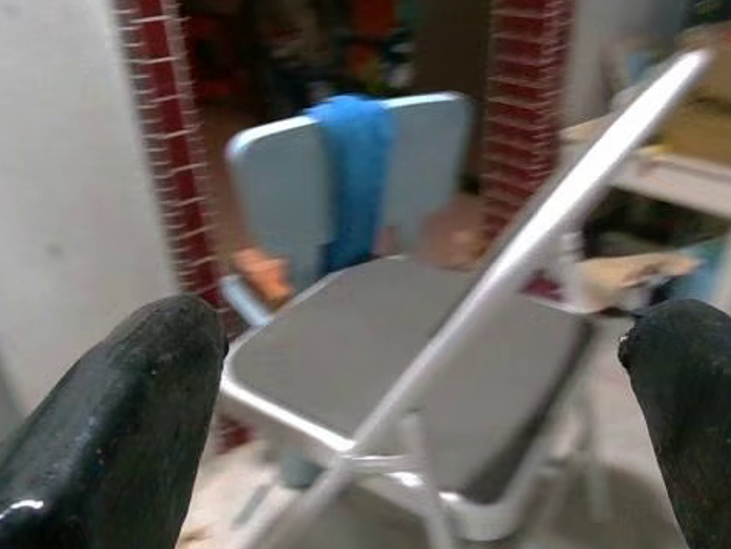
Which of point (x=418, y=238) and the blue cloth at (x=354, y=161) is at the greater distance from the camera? Point (x=418, y=238).
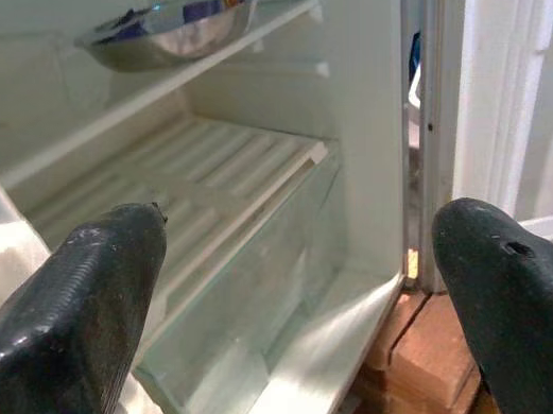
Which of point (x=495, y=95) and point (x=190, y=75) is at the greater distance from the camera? Point (x=495, y=95).
